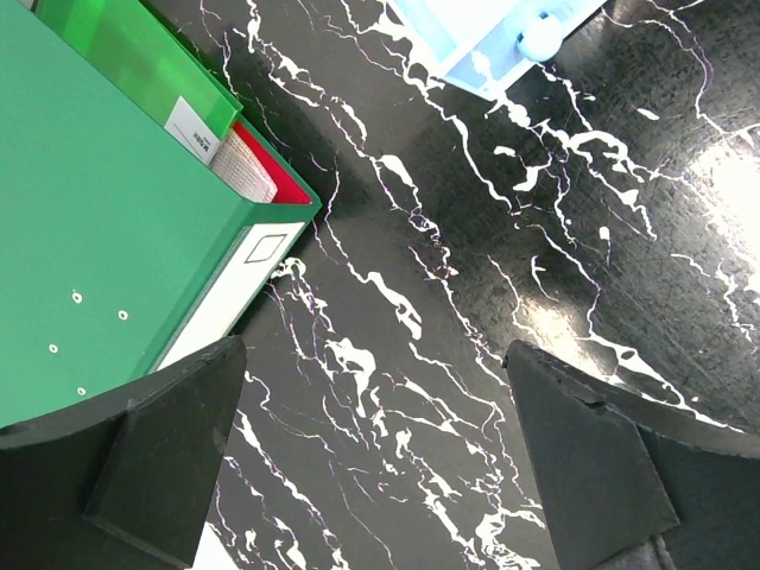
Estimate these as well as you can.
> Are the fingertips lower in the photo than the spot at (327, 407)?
No.
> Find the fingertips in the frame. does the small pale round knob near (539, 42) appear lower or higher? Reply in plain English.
In the frame, the small pale round knob near (539, 42) appears higher than the fingertips.
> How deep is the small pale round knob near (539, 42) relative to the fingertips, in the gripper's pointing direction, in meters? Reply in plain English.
Depth-wise, along the approach, the small pale round knob near (539, 42) lies in front of the fingers by 0.125m.
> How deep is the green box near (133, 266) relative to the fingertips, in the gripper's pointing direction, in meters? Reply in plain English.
Depth-wise, along the approach, the green box near (133, 266) lies in front of the fingers by 0.102m.
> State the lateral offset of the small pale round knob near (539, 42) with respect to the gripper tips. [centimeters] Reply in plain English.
Centering the tool tip on the small pale round knob near (539, 42) calls for a sideways translation of 6.8cm right.
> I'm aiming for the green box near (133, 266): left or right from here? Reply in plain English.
To grasp the green box near (133, 266), the jaws have to slide left.
